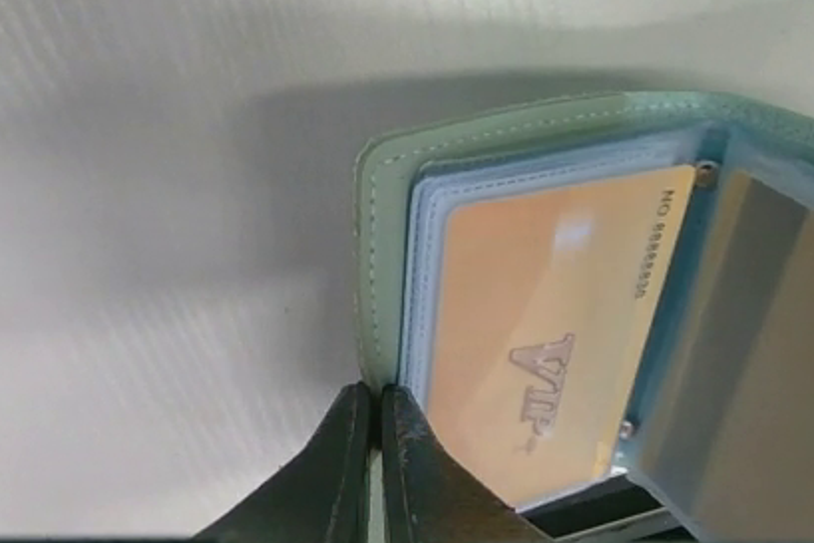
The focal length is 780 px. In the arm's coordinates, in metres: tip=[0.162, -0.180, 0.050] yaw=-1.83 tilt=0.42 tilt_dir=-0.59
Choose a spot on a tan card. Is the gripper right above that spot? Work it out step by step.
Tan card: at (554, 273)
Spot straight below the gripper: (353, 299)
Offset right in the image ≈ 0.034 m
Offset up in the image ≈ 0.023 m
Image right, in the arm's axes = (cos(yaw), sin(yaw)) = (cos(-1.83), sin(-1.83)) = (-0.256, -0.967)
Image up, in the arm's axes = (-sin(yaw), cos(yaw)) = (0.967, -0.256)
Move = offset right * image right + offset up * image up = 0.034 * (-0.256, -0.967) + 0.023 * (0.967, -0.256) = (0.014, -0.039) m
New position = tip + move = (0.162, -0.180) + (0.014, -0.039) = (0.176, -0.219) m
Length of the move = sqrt(0.014^2 + (-0.039)^2) = 0.041 m
Lined up (within 0.02 m)? 0.041 >= 0.02, so no
